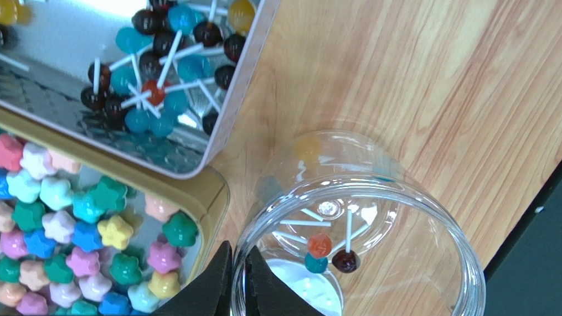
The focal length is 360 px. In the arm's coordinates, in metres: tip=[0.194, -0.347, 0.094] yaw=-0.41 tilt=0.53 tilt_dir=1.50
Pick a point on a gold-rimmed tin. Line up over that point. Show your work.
Gold-rimmed tin: at (215, 187)
Spot straight below the gripper: (266, 186)
Gap right in the image ≈ -0.029 m
Gap up in the image ≈ 0.003 m
Image right, in the arm's axes = (cos(yaw), sin(yaw)) = (cos(-0.41), sin(-0.41)) = (0.917, -0.399)
Image up, in the arm's axes = (-sin(yaw), cos(yaw)) = (0.399, 0.917)
Move = gap right * image right + gap up * image up = -0.029 * (0.917, -0.399) + 0.003 * (0.399, 0.917) = (-0.025, 0.014) m
New position = tip + move = (0.194, -0.347) + (-0.025, 0.014) = (0.169, -0.333) m
Length of the move = sqrt((-0.025)^2 + 0.014^2) = 0.029 m
Lined up to begin with (within 0.02 m)? 0.029 >= 0.02, so no
